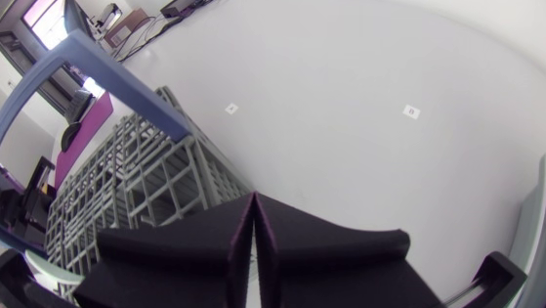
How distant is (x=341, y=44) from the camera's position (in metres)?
0.301

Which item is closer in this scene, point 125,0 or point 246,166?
point 246,166

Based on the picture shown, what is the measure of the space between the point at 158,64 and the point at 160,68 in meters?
0.049

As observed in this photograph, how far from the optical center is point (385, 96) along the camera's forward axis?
23.0cm

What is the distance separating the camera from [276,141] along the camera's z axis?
0.251 metres

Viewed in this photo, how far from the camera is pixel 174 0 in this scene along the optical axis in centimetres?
80.8

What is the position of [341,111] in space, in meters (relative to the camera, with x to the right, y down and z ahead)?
(0.078, -0.046, 0.240)

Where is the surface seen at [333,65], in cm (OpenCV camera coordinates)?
(8.5, -12.1, 28.2)

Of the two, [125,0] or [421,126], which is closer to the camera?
[421,126]

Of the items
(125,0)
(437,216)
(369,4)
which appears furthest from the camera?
(125,0)

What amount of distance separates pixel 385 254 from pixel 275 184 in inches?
7.27

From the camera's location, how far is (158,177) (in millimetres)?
127

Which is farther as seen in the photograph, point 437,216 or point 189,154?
point 437,216

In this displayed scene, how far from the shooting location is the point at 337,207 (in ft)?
0.626

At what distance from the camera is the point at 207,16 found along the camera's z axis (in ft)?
1.940

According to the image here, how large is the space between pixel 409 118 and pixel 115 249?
0.254m

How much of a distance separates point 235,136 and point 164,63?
0.394m

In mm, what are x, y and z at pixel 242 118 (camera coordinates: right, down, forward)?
(-39, -46, 287)

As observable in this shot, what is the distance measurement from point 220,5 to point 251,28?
32.8 centimetres

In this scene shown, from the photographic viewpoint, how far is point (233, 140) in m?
0.274

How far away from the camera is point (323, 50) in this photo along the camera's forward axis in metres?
0.305

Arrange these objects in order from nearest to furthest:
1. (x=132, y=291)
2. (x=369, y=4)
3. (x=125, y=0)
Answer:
1. (x=132, y=291)
2. (x=369, y=4)
3. (x=125, y=0)
